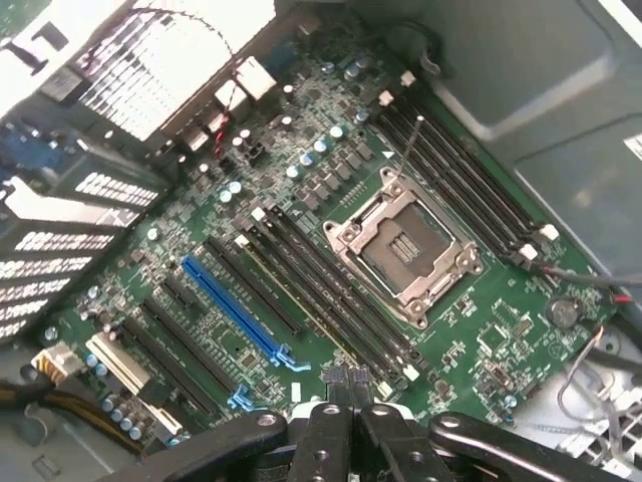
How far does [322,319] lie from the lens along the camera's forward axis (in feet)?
0.906

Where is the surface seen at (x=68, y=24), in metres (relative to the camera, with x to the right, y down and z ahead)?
(-0.083, -0.073, 0.129)

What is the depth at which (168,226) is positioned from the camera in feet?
0.919

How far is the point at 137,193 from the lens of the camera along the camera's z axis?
0.788ft

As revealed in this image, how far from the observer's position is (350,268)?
0.905 ft

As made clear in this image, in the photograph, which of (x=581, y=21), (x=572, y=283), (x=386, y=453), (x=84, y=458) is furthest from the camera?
(x=572, y=283)

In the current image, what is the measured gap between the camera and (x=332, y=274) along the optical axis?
28.0 cm

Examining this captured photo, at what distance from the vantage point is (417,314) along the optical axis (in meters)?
0.279

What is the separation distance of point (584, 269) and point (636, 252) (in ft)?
0.161

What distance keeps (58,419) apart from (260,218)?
18.3 cm

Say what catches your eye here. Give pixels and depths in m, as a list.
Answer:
- socket [401, 248]: 0.282 m

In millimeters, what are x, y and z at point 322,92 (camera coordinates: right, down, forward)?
(2, -110, 282)

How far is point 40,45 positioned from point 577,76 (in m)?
0.220

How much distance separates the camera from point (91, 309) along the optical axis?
0.913ft

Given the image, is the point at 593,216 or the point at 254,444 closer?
the point at 254,444

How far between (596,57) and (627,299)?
17.3 centimetres

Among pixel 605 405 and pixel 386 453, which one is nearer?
pixel 386 453

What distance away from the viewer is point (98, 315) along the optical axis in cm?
27.8
